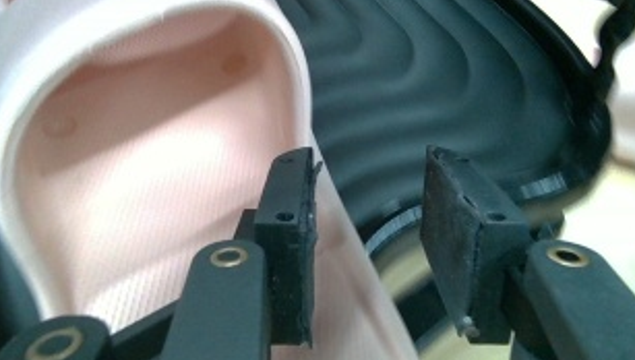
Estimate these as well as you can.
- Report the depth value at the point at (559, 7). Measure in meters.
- approx. 0.455 m
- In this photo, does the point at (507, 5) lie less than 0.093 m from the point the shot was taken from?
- no
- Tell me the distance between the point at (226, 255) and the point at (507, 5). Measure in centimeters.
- approx. 21.3 cm
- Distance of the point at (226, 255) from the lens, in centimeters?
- approx. 7.3 cm
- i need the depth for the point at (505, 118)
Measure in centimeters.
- approx. 21.1 cm
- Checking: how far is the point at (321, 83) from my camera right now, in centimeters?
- approx. 21.4 cm
